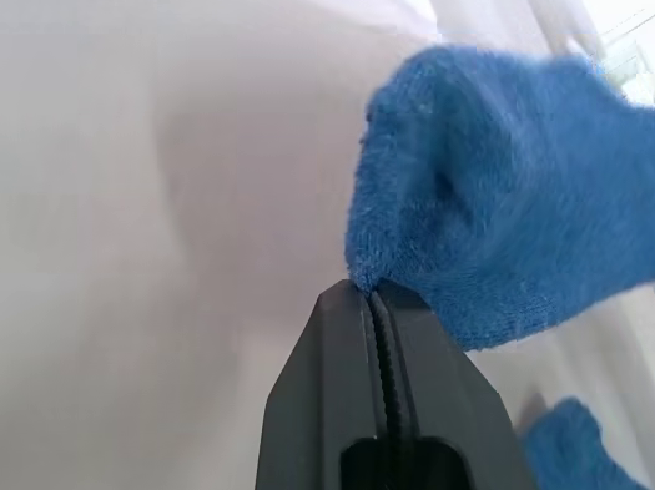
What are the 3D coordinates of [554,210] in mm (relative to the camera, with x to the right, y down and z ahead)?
(58, -9, 125)

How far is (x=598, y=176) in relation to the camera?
0.142m

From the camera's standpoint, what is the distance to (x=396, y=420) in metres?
0.063

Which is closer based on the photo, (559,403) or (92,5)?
(92,5)

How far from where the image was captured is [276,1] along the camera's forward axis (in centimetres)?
19.7

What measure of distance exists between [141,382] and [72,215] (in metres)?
0.040

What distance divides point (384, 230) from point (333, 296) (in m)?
0.018

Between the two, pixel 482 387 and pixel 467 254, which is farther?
pixel 467 254

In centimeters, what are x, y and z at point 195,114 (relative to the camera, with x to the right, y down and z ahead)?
(-3.9, -3.8, 14.3)

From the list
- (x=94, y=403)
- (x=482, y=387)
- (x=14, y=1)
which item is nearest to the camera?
(x=482, y=387)

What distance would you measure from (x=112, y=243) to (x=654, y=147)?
0.165m

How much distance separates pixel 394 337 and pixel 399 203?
1.20 inches

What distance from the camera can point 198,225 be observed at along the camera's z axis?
0.129m

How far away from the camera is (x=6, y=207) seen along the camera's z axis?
99mm

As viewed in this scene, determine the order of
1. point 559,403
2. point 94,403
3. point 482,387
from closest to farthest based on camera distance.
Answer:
1. point 482,387
2. point 94,403
3. point 559,403

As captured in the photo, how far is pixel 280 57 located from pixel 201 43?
1.34 inches

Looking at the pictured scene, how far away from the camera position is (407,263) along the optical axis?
0.102m

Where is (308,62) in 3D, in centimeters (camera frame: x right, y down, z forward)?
(-0.7, -7.2, 19.4)

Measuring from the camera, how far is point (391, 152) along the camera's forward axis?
0.304ft

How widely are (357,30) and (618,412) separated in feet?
0.783

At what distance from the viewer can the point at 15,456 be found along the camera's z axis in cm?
8.4

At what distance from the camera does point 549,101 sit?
0.408ft
